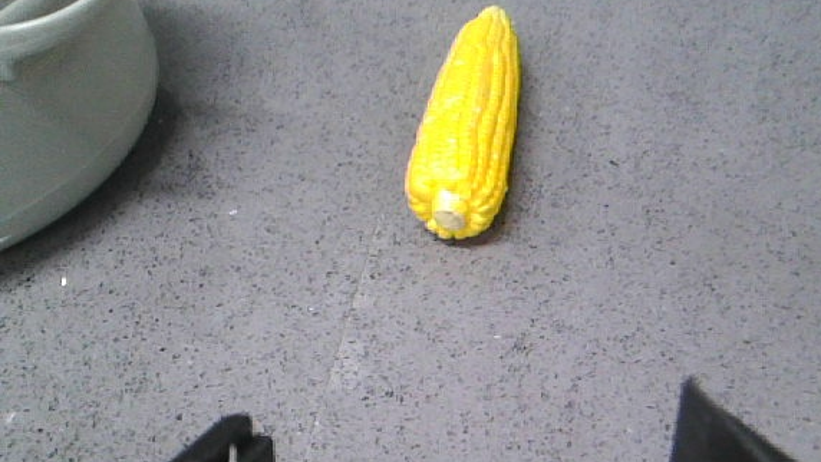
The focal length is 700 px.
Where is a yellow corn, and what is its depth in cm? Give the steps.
Location: (457, 171)
Endpoints: (427, 109), (512, 134)
Span in the image = sqrt((512 - 427)**2 + (134 - 109)**2) = 89 px
Physical span ~ 4.6 cm
Distance from the camera = focal length * physical span / span in the image = 700 * 4.6 / 89 = 36.2 cm
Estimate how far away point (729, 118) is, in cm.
42.2
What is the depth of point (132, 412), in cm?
31.3
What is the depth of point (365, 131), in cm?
42.2
